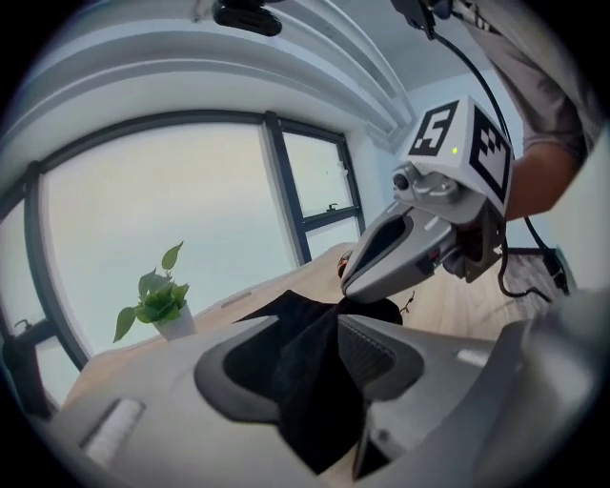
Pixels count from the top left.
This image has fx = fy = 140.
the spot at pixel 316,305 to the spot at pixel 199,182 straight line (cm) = 85.3
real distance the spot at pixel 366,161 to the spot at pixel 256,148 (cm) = 105.9
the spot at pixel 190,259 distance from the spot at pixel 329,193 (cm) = 119.6
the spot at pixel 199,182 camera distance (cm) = 64.6
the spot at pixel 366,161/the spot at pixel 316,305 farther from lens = spot at pixel 366,161
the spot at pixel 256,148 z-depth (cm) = 84.3
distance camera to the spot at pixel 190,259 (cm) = 63.4
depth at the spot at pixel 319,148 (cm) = 119.3
